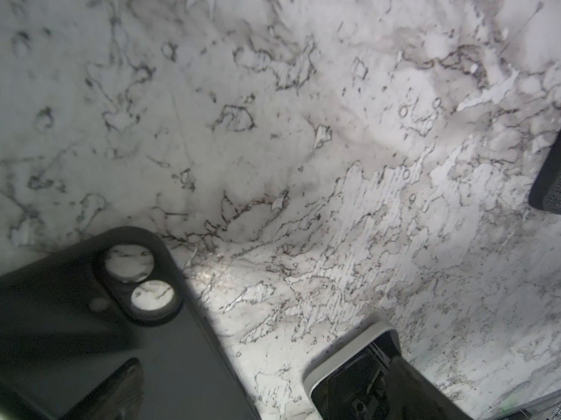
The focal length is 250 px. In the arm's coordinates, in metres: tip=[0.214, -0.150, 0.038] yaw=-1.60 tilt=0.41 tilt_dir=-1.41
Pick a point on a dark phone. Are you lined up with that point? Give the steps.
Dark phone: pixel (19, 339)
Spot straight below the gripper: (232, 314)
Gap right in the image ≈ -0.078 m
Gap up in the image ≈ 0.016 m, ignoring height (the point only appears below the landing spot because of the viewpoint)
Image right, in the arm's axes = (cos(yaw), sin(yaw)) = (cos(-1.60), sin(-1.60)) = (-0.029, -1.000)
Image up, in the arm's axes = (-sin(yaw), cos(yaw)) = (1.000, -0.029)
Move = gap right * image right + gap up * image up = -0.078 * (-0.029, -1.000) + 0.016 * (1.000, -0.029) = (0.018, 0.078) m
Goal = tip + move = (0.214, -0.150) + (0.018, 0.078) = (0.232, -0.072) m
Distance to move = sqrt(0.018^2 + 0.078^2) = 0.080 m
Lined up (within 0.02 m)? 0.080 >= 0.02, so no
